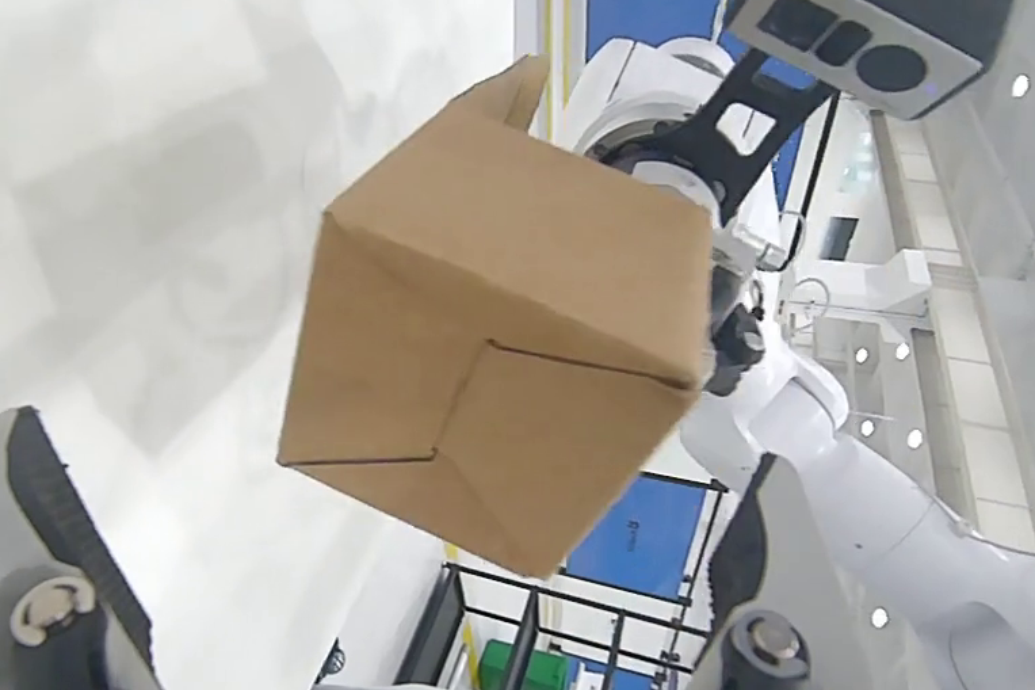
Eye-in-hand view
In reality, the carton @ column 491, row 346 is 0.084m wide.
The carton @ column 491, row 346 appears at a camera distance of 0.136m.
